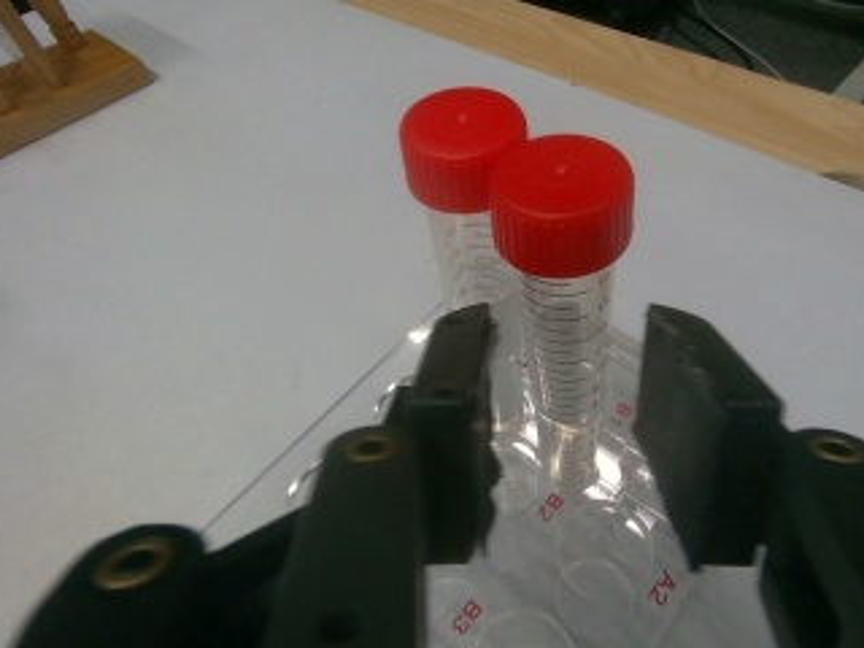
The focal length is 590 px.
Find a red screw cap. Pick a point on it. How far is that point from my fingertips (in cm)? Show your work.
Where the fingertips would meet: pixel (555, 357), depth ~ 11.2 cm
Red screw cap: pixel (465, 122), depth ~ 9.2 cm
Ahead = object depth - fingertip depth = 9.2 - 11.2 = -2.0 cm
Right of the fingertips ~ -1.6 cm
Down from the fingertips ~ -3.8 cm
Distance = sqrt(ahead**2 + right**2 + down**2) = sqrt((-2.0)**2 + (-1.6)**2 + (-3.8)**2) = 4.6 cm
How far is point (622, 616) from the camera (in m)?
0.159
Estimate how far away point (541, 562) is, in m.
0.166
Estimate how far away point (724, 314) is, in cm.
22.1
